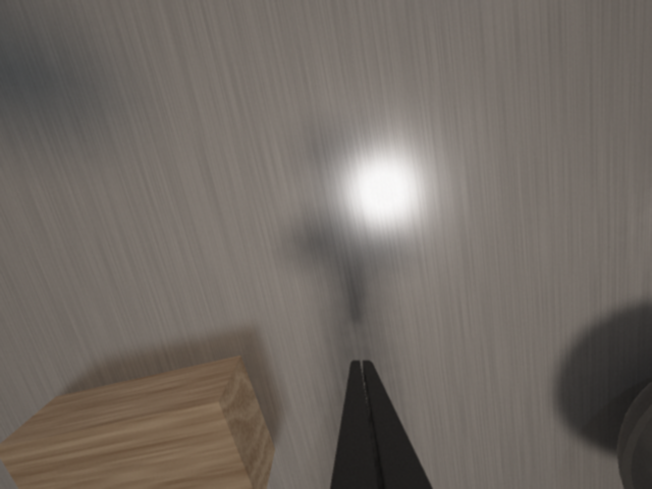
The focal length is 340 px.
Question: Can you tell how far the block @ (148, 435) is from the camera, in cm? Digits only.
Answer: 10.9

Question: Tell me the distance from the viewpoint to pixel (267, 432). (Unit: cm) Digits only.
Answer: 13.6

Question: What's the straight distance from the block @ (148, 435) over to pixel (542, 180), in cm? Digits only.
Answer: 15.1

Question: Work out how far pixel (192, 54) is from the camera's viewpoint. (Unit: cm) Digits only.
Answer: 10.4

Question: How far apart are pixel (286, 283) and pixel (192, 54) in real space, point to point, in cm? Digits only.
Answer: 7.9

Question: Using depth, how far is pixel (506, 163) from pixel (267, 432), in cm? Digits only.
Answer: 13.3

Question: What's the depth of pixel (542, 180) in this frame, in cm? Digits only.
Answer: 11.0

